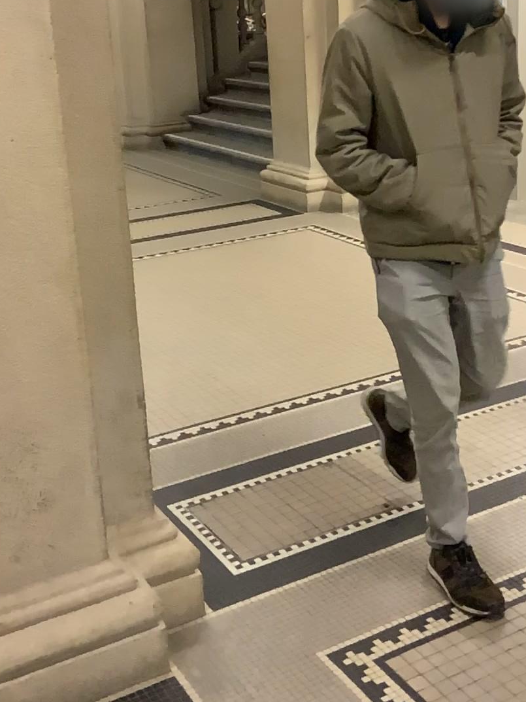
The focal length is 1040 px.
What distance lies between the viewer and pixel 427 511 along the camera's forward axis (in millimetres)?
2877

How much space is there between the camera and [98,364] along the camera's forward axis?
2.58m

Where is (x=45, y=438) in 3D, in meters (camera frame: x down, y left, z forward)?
(0.19, 0.49, 2.43)

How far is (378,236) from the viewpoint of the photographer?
2.60 meters

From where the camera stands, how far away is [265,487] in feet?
11.4

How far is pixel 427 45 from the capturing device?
8.07 feet

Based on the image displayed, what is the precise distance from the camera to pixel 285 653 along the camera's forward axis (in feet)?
8.66

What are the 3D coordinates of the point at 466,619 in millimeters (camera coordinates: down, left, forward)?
(669, -513, 2689)

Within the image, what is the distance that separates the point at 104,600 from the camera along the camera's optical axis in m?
2.55

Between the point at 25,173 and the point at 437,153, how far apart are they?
3.20ft

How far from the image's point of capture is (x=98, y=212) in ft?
8.07

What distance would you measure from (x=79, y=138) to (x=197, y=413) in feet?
6.13

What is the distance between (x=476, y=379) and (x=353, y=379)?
153 cm

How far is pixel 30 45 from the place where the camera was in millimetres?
2160

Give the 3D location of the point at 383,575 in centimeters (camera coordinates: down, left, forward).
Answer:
(61, -33, 294)
